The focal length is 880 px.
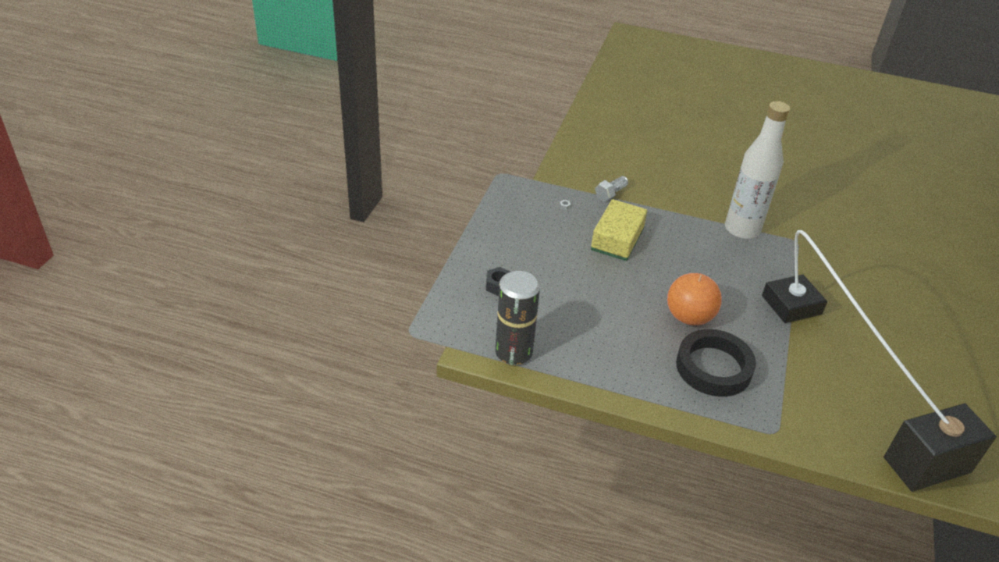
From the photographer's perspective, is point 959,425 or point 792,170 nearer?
point 959,425

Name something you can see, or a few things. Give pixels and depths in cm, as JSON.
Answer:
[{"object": "sponge", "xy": [619, 229], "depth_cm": 138.6}, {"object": "bottle", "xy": [758, 176], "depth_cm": 137.0}]

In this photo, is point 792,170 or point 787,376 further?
point 792,170

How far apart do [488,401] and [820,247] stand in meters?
1.073

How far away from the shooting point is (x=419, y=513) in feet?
6.660

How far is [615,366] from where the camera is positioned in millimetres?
1225

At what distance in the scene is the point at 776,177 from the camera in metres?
1.376

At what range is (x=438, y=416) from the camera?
224.1 cm

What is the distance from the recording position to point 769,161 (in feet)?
4.440

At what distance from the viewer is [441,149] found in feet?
10.265

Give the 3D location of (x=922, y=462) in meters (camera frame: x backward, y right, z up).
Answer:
(-1.064, 0.510, -0.219)

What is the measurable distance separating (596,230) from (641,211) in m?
0.095

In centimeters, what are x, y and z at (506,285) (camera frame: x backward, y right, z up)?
(-113.8, 0.9, -0.6)

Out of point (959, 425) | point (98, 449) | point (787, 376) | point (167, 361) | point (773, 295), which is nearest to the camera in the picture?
point (959, 425)

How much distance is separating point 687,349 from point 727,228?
1.066 ft

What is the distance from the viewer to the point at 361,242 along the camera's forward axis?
107.51 inches

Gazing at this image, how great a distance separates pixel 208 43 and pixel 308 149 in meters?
0.900

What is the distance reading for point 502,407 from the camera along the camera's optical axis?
2.275 metres
